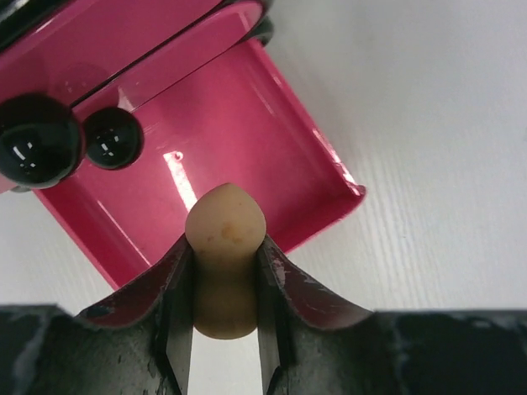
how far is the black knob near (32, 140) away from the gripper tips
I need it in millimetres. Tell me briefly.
The black knob near (32, 140) sits 79 mm from the gripper's fingertips.
